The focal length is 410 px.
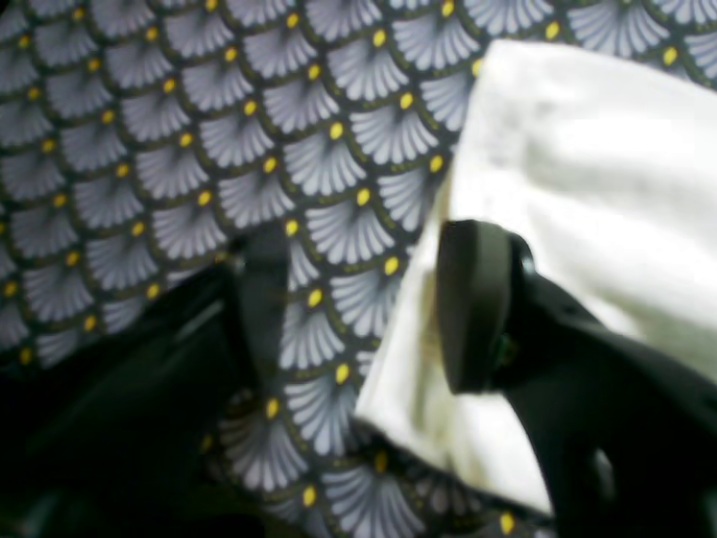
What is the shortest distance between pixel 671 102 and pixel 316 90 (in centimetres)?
12.1

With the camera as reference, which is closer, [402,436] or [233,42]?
[402,436]

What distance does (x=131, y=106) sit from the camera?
173 millimetres

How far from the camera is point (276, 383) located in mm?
139

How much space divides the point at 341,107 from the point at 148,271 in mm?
96

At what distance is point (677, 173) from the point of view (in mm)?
122

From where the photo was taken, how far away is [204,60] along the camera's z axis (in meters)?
0.170

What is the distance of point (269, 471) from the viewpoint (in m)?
0.133

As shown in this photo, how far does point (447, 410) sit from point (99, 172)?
0.164 meters

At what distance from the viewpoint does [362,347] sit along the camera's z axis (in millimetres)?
137

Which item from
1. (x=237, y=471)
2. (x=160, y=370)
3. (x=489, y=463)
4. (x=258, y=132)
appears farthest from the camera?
(x=258, y=132)

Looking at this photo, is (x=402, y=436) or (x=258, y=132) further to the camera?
(x=258, y=132)

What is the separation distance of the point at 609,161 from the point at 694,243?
0.036 m

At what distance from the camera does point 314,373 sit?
0.452 ft

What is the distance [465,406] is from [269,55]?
15.1 cm

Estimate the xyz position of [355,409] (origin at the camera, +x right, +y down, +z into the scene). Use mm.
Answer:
(-1, 46, 131)

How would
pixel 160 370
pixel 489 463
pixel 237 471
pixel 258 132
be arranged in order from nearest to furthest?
1. pixel 160 370
2. pixel 489 463
3. pixel 237 471
4. pixel 258 132

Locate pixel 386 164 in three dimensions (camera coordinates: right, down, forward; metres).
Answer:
(0.010, -0.038, 0.148)

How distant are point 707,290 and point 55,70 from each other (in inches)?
10.45

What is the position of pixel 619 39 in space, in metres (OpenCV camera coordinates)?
(0.092, -0.081, 0.140)

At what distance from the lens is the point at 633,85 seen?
12.8 centimetres

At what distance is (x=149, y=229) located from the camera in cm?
15.9

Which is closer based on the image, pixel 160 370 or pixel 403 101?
pixel 160 370
